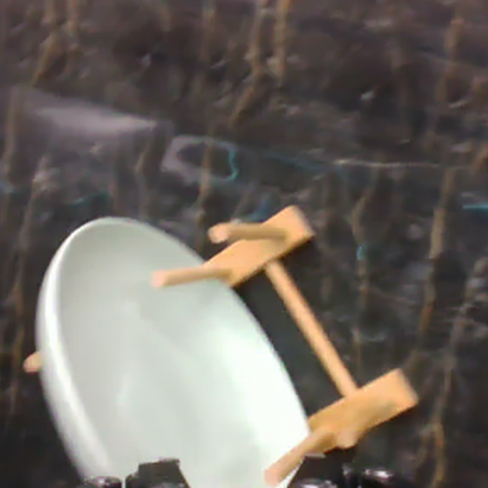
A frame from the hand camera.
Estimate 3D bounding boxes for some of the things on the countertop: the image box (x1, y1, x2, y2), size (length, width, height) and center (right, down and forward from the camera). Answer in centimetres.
- wooden plate stand: [152, 206, 417, 486]; [14.0, 9.6, 6.4]; [2.0, 5.7, 43.5] cm

